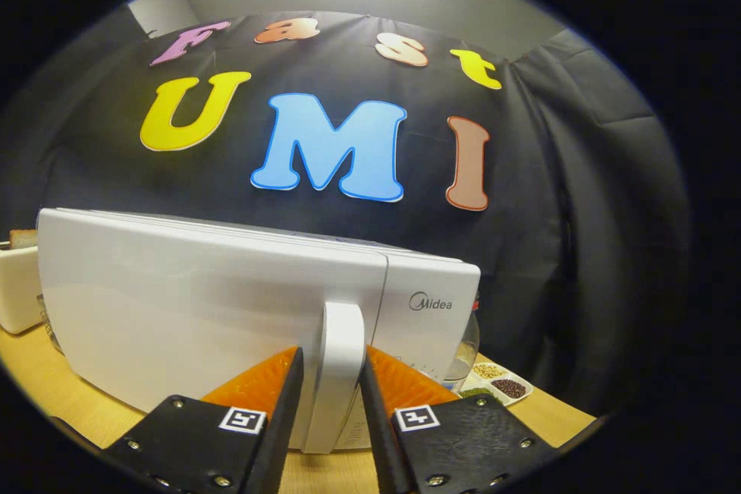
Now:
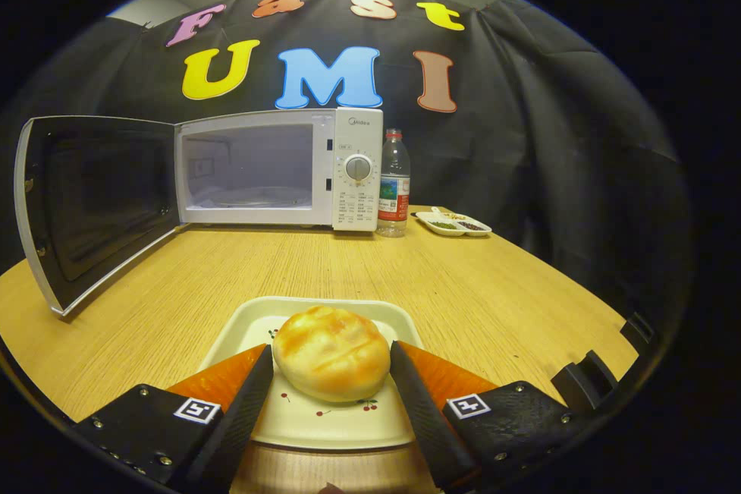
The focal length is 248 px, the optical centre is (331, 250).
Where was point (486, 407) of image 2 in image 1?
on the gripper
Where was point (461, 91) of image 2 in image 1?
[494, 178]
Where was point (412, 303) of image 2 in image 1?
out of view
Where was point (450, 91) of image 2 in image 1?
[484, 179]
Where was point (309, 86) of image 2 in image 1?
[303, 155]
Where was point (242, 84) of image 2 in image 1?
[212, 137]
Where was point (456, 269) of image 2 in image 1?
hidden
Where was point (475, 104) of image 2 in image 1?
[507, 196]
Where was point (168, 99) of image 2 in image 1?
[122, 140]
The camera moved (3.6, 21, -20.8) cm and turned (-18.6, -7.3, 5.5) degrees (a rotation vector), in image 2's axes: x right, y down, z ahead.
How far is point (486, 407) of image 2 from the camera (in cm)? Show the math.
Match in image 1: it moves with the camera, so can't triangulate
Depth ≈ 5.7 cm
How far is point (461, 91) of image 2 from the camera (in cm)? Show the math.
Match in image 1: (494, 178)
Lens distortion: too large to triangulate
Depth ≈ 58.2 cm
